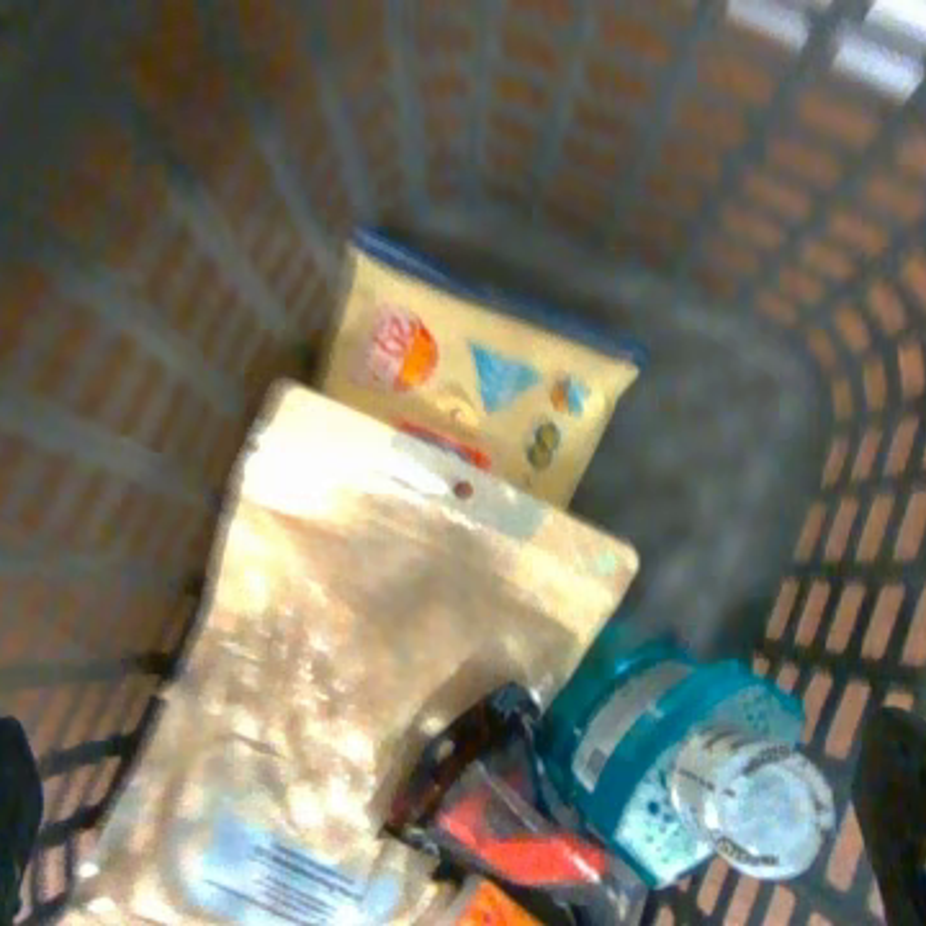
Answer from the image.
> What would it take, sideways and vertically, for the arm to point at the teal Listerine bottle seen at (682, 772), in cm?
Right: 7.1 centimetres / down: 12.4 centimetres
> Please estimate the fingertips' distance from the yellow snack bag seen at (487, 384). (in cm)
About 27.7 centimetres
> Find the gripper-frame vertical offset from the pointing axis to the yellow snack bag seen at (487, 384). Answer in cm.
Down: 5.6 centimetres
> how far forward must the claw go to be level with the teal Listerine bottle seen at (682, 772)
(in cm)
About 11.6 centimetres
